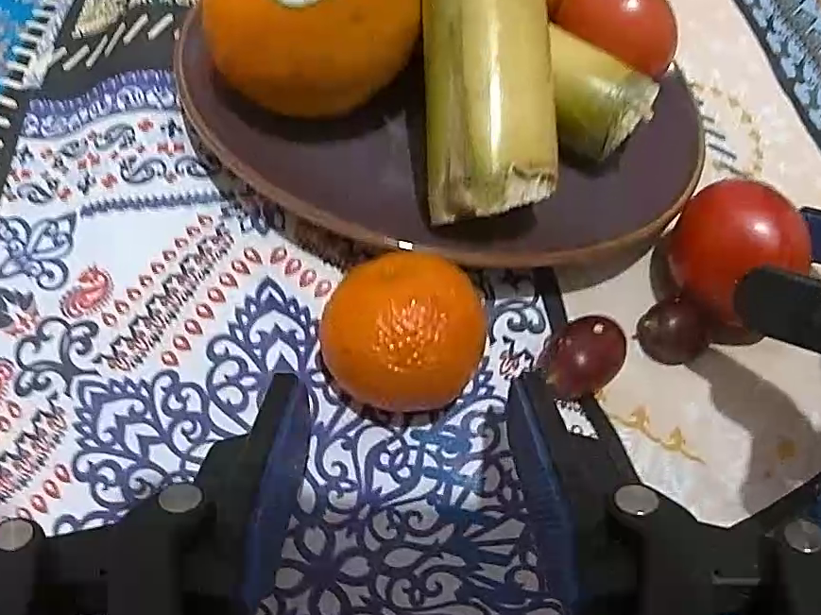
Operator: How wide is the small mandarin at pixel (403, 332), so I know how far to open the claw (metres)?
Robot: 0.037m
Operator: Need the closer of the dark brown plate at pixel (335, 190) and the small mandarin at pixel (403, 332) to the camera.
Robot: the small mandarin
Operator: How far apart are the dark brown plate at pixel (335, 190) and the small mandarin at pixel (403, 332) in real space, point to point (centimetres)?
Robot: 5.3cm
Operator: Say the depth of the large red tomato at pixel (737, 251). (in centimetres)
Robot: 14.5cm
